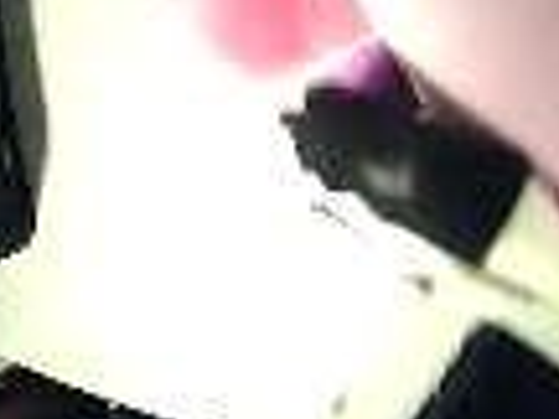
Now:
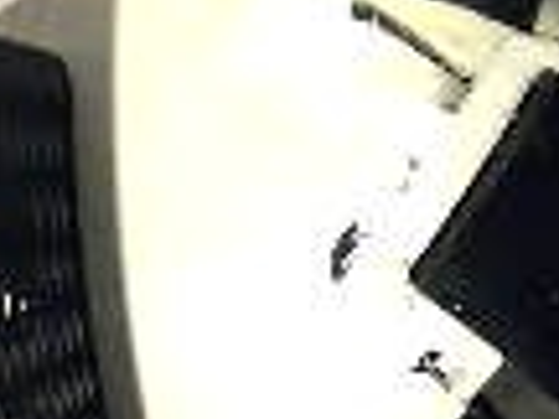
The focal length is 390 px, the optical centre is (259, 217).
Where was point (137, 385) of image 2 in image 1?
[38, 64]
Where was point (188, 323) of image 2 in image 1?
out of view
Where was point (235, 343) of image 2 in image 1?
out of view
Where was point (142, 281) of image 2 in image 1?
out of view
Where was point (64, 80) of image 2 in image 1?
out of view
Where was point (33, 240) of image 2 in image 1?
out of view
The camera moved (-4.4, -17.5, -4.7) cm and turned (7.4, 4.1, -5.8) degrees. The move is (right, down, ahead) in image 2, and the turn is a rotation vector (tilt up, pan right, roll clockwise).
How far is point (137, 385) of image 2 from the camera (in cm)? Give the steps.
Match in image 1: (38, 64)
Lens distortion: too large to triangulate
Estimated depth ≈ 22.8 cm
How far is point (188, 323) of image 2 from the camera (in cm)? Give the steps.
Match in image 1: out of view, so can't triangulate
Estimated depth ≈ 19.7 cm
